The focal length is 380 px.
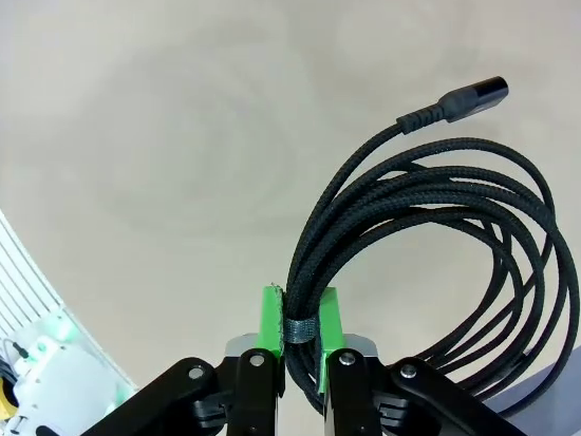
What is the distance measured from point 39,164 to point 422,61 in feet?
1.029

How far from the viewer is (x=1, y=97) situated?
246mm

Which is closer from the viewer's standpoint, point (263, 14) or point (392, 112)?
point (263, 14)

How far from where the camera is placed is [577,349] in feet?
1.209

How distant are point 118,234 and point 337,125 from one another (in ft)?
0.645

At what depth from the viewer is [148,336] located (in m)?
0.336

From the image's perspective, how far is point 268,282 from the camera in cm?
31.3

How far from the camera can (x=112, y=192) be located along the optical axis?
0.282 m

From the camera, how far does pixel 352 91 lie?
0.255 m

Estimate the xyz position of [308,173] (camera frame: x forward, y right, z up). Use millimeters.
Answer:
(278, 14, 33)

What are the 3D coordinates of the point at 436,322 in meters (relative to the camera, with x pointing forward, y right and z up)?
(0.332, 0.138, -0.098)

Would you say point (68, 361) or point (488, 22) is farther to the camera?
point (68, 361)

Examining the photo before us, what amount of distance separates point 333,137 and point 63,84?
0.213 metres

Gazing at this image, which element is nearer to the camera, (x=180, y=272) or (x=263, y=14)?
(x=263, y=14)

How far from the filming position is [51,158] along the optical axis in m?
0.269

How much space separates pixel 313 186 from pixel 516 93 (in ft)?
0.589

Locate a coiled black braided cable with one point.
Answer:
(452, 235)

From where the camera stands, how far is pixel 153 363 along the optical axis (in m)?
0.351
